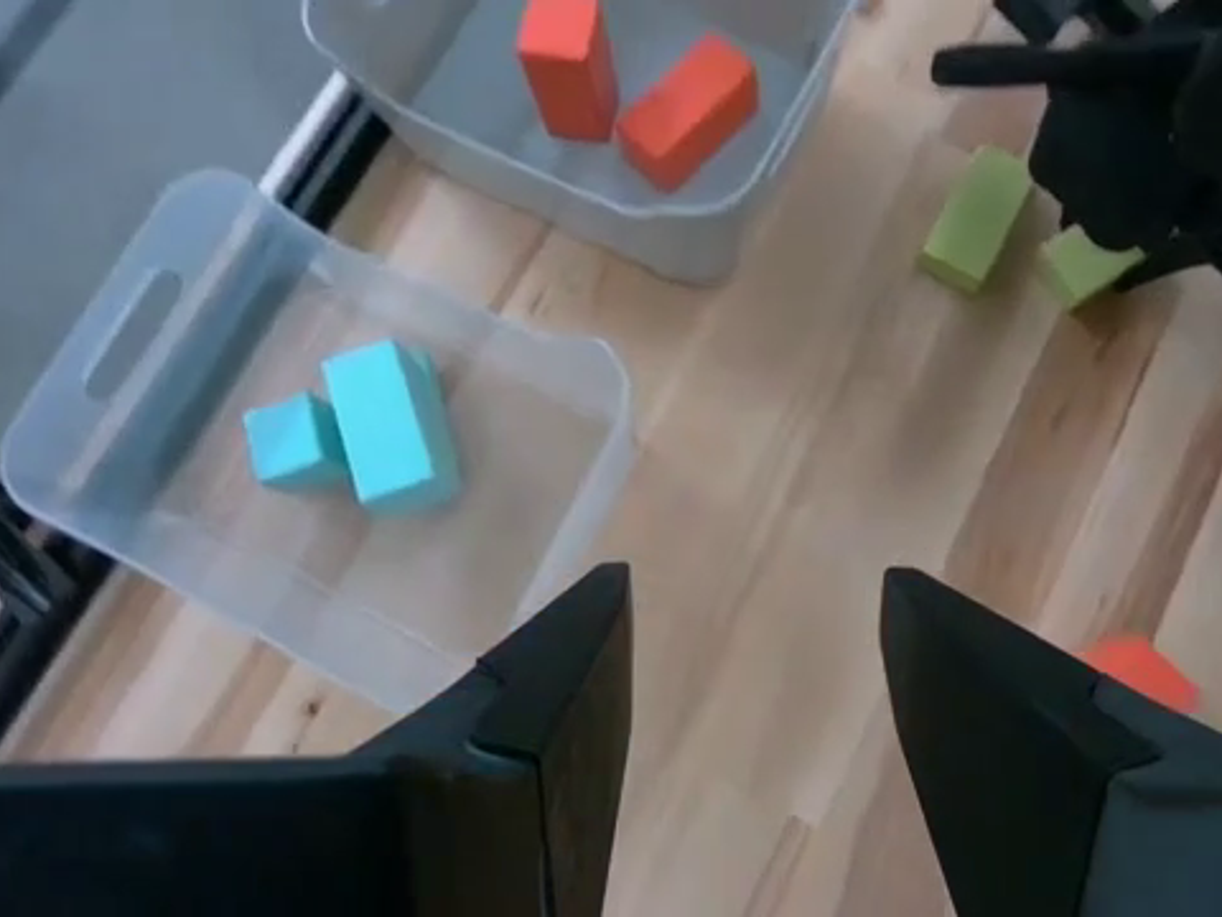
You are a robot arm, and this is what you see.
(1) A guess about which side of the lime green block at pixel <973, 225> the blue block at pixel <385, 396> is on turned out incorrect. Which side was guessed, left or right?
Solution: right
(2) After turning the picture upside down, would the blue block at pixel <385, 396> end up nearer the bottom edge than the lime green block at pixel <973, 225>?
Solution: no
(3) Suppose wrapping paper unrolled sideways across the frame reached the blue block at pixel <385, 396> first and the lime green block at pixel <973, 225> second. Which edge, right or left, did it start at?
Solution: left
